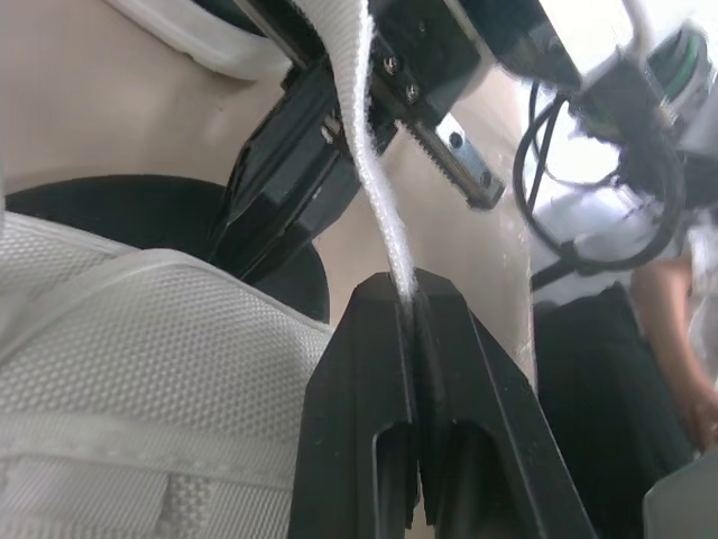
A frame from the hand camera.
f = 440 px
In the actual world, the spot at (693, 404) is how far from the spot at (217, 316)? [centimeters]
approximately 96.7 centimeters
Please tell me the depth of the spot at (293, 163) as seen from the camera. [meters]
approximately 0.120 meters
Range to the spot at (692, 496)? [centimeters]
approximately 21.8 centimeters
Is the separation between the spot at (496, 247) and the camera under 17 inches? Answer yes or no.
yes
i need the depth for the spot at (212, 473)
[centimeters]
approximately 8.0 centimeters
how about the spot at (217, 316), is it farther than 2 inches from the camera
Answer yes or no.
yes
